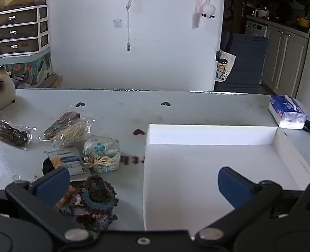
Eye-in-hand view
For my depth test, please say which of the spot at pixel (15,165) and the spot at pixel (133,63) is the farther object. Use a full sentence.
From the camera's viewpoint, the farther of the spot at pixel (15,165) and the spot at pixel (133,63) is the spot at pixel (133,63).
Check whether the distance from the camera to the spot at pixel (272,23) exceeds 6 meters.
no
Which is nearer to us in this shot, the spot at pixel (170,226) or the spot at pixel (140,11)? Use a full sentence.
In this photo, of the spot at pixel (170,226) and the spot at pixel (140,11), the one closer to the camera is the spot at pixel (170,226).
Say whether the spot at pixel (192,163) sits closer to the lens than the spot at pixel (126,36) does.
yes
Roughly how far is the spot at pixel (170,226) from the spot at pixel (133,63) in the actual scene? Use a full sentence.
The vector from the spot at pixel (170,226) to the spot at pixel (133,63) has a length of 1.32 meters.
